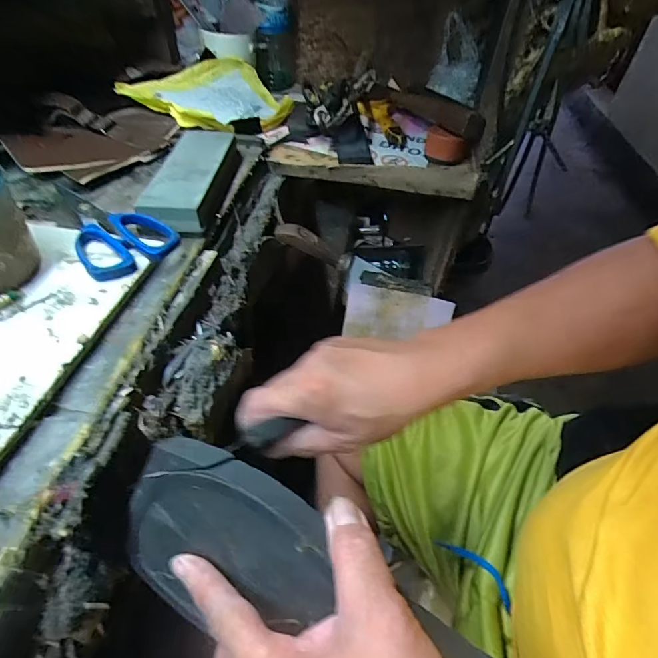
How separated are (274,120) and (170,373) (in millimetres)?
460

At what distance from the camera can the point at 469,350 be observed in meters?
0.301

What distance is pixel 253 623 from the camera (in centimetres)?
21.1

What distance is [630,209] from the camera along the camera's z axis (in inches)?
68.71

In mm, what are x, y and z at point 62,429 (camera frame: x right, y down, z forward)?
(-168, 63, 274)

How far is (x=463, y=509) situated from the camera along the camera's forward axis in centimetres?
43.6

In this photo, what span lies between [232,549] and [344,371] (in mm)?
123

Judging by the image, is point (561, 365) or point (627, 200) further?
point (627, 200)

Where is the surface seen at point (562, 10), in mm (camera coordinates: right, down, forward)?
(237, -324, 441)

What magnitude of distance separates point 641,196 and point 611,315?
6.043 feet

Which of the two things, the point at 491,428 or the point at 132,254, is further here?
the point at 491,428

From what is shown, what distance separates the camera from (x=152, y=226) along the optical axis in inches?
15.86

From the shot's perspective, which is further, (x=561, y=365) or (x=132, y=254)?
(x=132, y=254)

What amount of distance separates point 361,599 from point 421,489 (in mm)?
290

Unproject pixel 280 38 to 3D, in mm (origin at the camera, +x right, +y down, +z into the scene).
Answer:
(-77, -455, 680)

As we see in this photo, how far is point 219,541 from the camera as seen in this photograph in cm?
24.3

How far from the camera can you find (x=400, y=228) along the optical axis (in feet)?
2.741

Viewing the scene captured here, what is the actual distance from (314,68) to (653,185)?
5.292 feet

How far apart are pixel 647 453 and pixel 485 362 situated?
0.109 meters

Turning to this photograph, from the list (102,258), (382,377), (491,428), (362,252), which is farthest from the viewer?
(362,252)

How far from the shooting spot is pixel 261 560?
23.3 cm

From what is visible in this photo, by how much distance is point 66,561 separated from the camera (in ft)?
0.804

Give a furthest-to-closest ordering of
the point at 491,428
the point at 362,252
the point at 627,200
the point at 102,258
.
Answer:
the point at 627,200 > the point at 362,252 > the point at 491,428 > the point at 102,258
